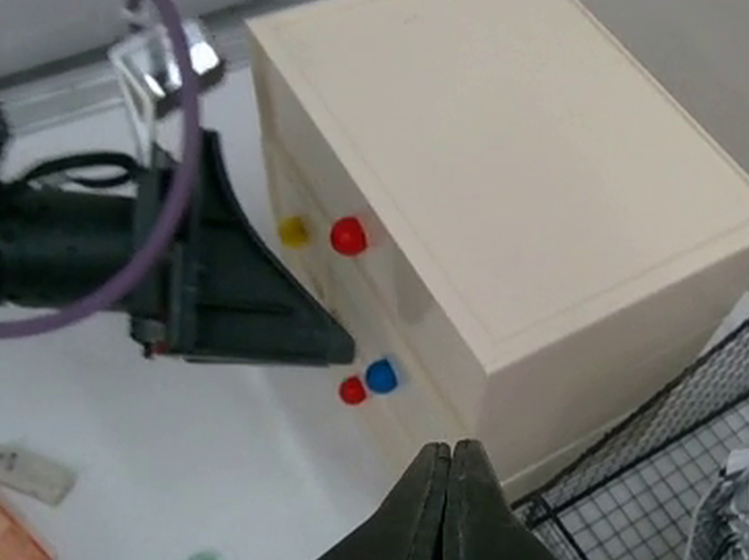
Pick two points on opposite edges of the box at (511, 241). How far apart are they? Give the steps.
Actual span ≈ 27.1 cm
Edges: (317, 2), (640, 401)
Span in pixels = √((640 − 317)² + (401 − 2)²) = 513 px
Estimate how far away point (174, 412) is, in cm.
54.8
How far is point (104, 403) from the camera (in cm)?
54.4
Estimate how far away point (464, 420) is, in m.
0.367
